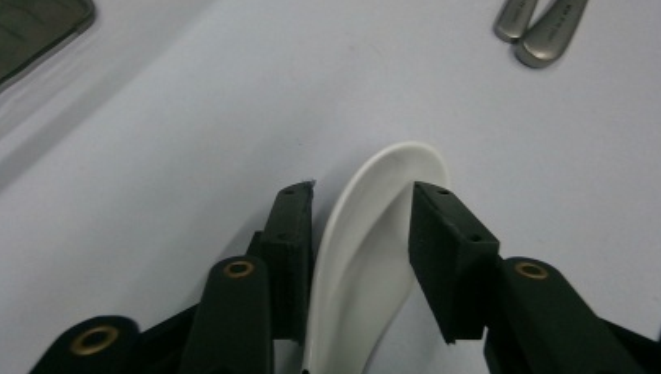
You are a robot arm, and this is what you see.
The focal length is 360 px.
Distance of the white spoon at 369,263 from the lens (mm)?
96 mm
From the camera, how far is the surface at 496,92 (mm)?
147 mm
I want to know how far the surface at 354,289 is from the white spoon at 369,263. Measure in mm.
8 mm
